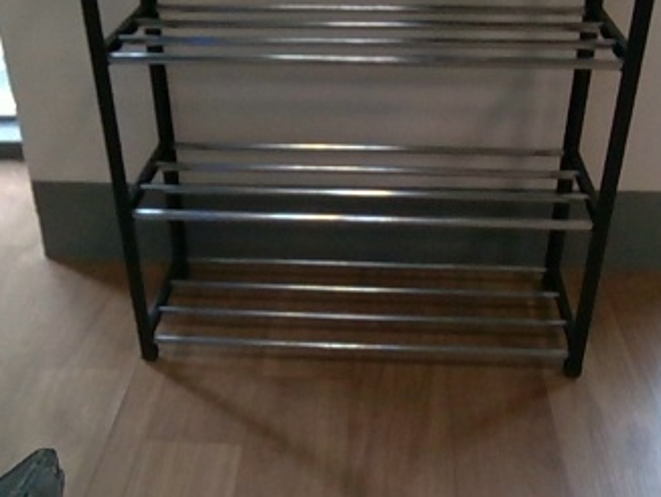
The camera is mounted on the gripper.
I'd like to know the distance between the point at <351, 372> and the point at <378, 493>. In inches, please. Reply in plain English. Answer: About 7.3 inches.
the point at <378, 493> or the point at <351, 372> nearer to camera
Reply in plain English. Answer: That's the point at <378, 493>.
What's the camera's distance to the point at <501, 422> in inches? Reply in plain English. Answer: 33.3 inches or so.
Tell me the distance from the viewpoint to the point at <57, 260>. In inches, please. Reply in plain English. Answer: About 45.3 inches from the camera.
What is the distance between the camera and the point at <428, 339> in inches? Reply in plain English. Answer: Its depth is about 38.6 inches.
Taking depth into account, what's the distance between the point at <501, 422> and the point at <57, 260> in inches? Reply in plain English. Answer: Close to 26.3 inches.
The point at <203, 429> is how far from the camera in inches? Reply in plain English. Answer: Approximately 33.0 inches.
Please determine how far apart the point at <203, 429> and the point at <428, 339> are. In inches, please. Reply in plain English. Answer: Best guess: 11.8 inches.
